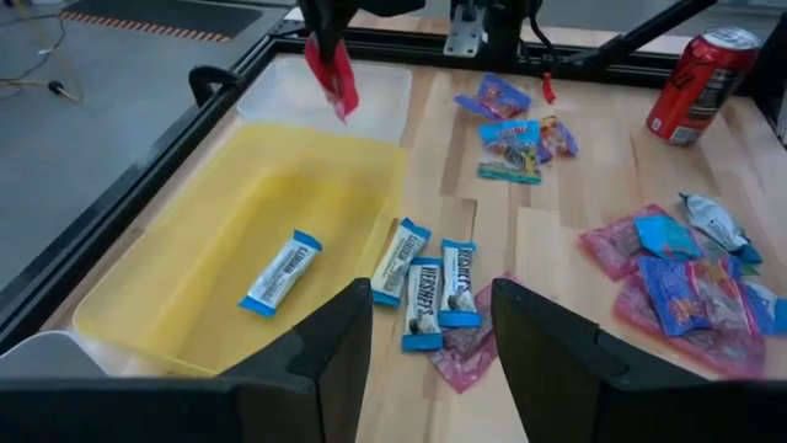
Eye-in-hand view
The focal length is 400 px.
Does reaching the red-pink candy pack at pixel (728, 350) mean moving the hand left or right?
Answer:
Right, judging by the image.
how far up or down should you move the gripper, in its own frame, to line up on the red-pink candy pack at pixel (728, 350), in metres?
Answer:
You'd move 0.147 metres down.
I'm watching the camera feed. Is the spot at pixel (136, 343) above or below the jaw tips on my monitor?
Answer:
The spot at pixel (136, 343) appears below the jaw tips in the image.
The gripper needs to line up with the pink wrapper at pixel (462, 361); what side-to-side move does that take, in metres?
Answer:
From here, 0.042 metres right.
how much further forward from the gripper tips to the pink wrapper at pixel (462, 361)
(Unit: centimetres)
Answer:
Something like 16.5 centimetres.
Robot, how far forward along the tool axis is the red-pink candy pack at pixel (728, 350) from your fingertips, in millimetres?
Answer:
Around 169 millimetres to go.
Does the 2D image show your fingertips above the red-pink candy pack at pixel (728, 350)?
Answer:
Yes.
